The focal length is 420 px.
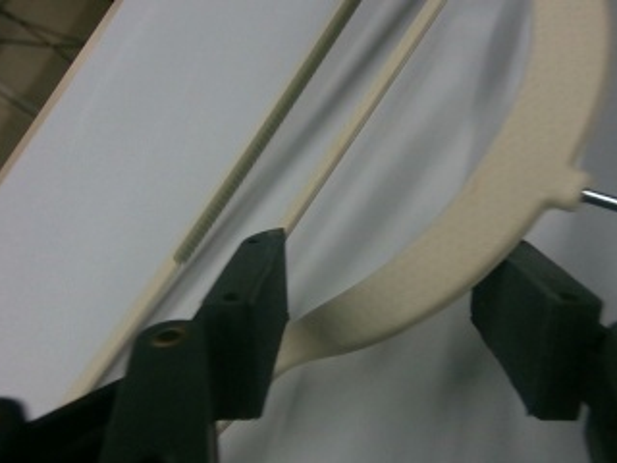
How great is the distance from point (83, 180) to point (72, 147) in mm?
49

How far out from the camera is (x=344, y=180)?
0.16m

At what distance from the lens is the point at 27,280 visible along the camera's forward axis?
26.4 centimetres

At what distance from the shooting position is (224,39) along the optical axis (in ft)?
0.88

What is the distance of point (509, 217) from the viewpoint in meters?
0.07

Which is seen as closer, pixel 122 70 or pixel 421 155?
pixel 421 155

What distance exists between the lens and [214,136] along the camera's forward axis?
0.743 feet

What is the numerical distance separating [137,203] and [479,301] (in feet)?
0.65

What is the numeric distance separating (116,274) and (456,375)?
17.4 centimetres

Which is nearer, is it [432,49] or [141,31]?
[432,49]

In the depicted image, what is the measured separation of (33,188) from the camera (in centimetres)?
32.0

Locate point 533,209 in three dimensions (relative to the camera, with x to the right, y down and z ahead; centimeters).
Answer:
(4.1, -0.4, 7.3)

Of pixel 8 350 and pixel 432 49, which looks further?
pixel 8 350

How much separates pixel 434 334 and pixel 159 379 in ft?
0.27

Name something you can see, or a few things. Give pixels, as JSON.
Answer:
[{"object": "hanger", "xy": [517, 182]}]

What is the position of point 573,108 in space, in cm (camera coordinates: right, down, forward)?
(5.8, -2.7, 8.6)

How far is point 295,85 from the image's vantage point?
20.0 cm

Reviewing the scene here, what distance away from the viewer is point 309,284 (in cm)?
15.2
